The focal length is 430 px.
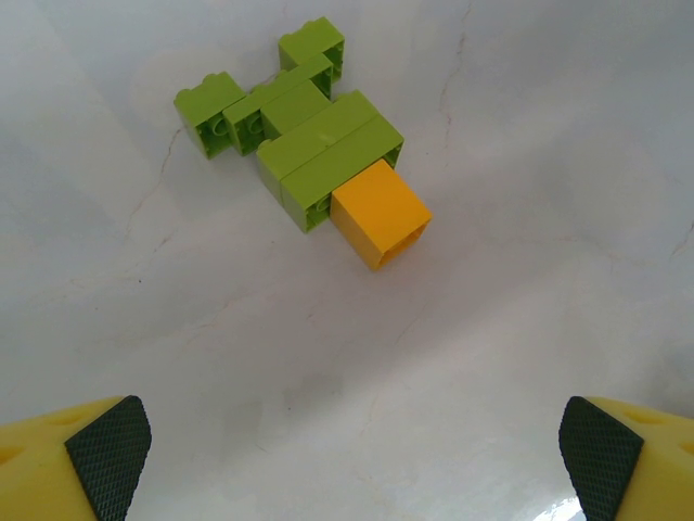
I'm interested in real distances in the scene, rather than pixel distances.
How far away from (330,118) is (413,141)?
0.197 feet

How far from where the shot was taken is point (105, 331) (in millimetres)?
204

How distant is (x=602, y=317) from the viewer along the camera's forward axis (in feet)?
0.742

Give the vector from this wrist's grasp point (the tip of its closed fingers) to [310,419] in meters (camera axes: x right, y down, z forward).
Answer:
(-0.019, 0.040, 0.106)

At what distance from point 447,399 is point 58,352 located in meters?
0.187

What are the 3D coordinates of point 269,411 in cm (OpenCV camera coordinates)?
(-3.7, 7.1, 19.9)

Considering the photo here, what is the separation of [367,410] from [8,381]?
0.166 meters

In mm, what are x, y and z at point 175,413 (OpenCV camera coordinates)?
(-80, 71, 196)

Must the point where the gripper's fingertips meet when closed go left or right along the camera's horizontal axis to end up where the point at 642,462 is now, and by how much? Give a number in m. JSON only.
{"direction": "right", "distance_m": 0.047}

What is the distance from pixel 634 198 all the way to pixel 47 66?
35.3 centimetres

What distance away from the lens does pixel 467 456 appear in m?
0.200

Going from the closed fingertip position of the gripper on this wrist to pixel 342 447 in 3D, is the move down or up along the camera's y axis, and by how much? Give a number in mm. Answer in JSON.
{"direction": "down", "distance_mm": 52}

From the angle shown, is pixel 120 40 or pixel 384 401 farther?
pixel 120 40

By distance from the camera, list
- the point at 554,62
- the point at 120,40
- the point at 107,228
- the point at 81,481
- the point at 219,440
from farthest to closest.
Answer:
the point at 554,62 > the point at 120,40 > the point at 107,228 > the point at 219,440 > the point at 81,481

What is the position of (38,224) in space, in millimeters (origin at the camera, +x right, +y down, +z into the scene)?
(-159, -18, 217)

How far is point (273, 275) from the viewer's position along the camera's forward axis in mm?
219

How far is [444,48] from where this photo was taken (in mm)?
272

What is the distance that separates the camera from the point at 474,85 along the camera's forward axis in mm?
265

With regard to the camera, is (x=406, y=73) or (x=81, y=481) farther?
(x=406, y=73)

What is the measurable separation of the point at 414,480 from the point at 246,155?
18.7 cm

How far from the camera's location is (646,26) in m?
0.292

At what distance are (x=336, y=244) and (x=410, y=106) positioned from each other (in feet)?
0.326

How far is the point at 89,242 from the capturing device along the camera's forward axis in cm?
21.6

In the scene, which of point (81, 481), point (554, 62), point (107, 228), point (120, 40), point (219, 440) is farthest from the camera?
point (554, 62)

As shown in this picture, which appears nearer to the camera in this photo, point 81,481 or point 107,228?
point 81,481

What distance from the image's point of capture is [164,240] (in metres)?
0.220

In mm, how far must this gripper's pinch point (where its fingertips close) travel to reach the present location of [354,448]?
116
